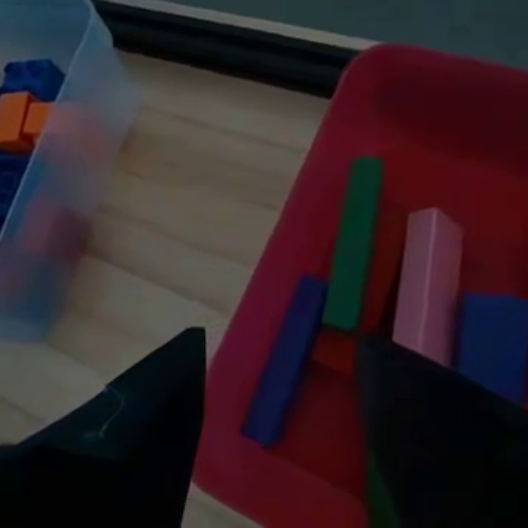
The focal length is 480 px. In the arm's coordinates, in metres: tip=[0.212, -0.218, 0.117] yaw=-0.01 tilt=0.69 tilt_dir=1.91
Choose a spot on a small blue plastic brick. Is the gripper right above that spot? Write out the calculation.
Small blue plastic brick: pixel (280, 380)
Spot straight below the gripper: (337, 375)
Gap right in the picture ≈ -0.021 m
Gap up in the picture ≈ -0.003 m
Picture right, in the arm's axes = (cos(yaw), sin(yaw)) = (cos(-0.01), sin(-0.01)) = (1.000, -0.010)
Picture up, in the arm's axes = (-sin(yaw), cos(yaw)) = (0.010, 1.000)
Move = gap right · picture right + gap up · picture up = -0.021 · (1.000, -0.010) + (-0.003) · (0.010, 1.000) = (-0.021, -0.003) m
Goal = tip + move = (0.212, -0.218) + (-0.021, -0.003) = (0.191, -0.221) m
Length of the move = √((-0.021)² + (-0.003)²) = 0.021 m
Lined up (within 0.02 m)? 0.021 ≥ 0.02, so no
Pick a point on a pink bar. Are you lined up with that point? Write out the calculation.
Pink bar: pixel (423, 324)
Spot straight below the gripper: (337, 375)
Gap right in the picture ≈ 0.038 m
Gap up in the picture ≈ 0.016 m
Picture right, in the arm's axes = (cos(yaw), sin(yaw)) = (cos(-0.01), sin(-0.01)) = (1.000, -0.010)
Picture up, in the arm's axes = (-sin(yaw), cos(yaw)) = (0.010, 1.000)
Move = gap right · picture right + gap up · picture up = 0.038 · (1.000, -0.010) + 0.016 · (0.010, 1.000) = (0.038, 0.016) m
Goal = tip + move = (0.212, -0.218) + (0.038, 0.016) = (0.250, -0.202) m
Length of the move = √(0.038² + 0.016²) = 0.041 m
Lined up (within 0.02 m)? 0.041 ≥ 0.02, so no
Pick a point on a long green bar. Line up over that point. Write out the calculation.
Long green bar: pixel (364, 182)
Spot straight below the gripper: (337, 375)
Gap right in the picture ≈ 0.019 m
Gap up in the picture ≈ 0.077 m
Picture right, in the arm's axes = (cos(yaw), sin(yaw)) = (cos(-0.01), sin(-0.01)) = (1.000, -0.010)
Picture up, in the arm's axes = (-sin(yaw), cos(yaw)) = (0.010, 1.000)
Move = gap right · picture right + gap up · picture up = 0.019 · (1.000, -0.010) + 0.077 · (0.010, 1.000) = (0.020, 0.077) m
Goal = tip + move = (0.212, -0.218) + (0.020, 0.077) = (0.232, -0.141) m
Length of the move = √(0.020² + 0.077²) = 0.080 m
Lined up before moving (within 0.02 m)? 0.080 ≥ 0.02, so no
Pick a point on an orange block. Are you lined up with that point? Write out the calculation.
Orange block: pixel (9, 138)
Spot straight below the gripper: (337, 375)
Gap right in the picture ≈ -0.171 m
Gap up in the picture ≈ 0.130 m
Picture right, in the arm's axes = (cos(yaw), sin(yaw)) = (cos(-0.01), sin(-0.01)) = (1.000, -0.010)
Picture up, in the arm's axes = (-sin(yaw), cos(yaw)) = (0.010, 1.000)
Move = gap right · picture right + gap up · picture up = -0.171 · (1.000, -0.010) + 0.130 · (0.010, 1.000) = (-0.170, 0.132) m
Goal = tip + move = (0.212, -0.218) + (-0.170, 0.132) = (0.042, -0.086) m
Length of the move = √((-0.170)² + 0.132²) = 0.215 m
Lined up (within 0.02 m)? 0.215 ≥ 0.02, so no
